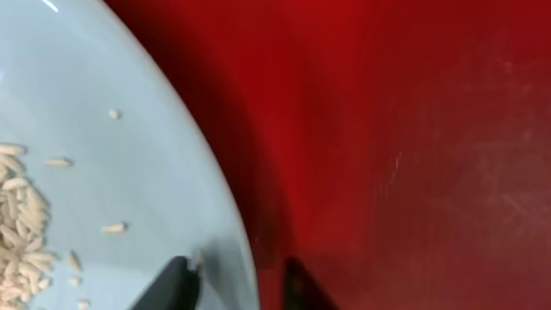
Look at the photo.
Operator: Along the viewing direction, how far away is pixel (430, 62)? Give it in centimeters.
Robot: It's roughly 8.5 cm from the lens.
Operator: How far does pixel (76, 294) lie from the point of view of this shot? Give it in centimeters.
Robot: I'd say 10.3 cm.
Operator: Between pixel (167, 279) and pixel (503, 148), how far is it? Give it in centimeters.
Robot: Straight line: 7.2 cm.
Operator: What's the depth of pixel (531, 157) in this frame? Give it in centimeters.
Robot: Estimated at 9.4 cm.
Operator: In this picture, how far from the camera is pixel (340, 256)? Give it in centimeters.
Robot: It's roughly 10.6 cm from the lens.
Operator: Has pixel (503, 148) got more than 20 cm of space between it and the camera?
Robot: no
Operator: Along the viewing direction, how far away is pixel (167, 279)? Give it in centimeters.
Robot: Around 8.0 cm.
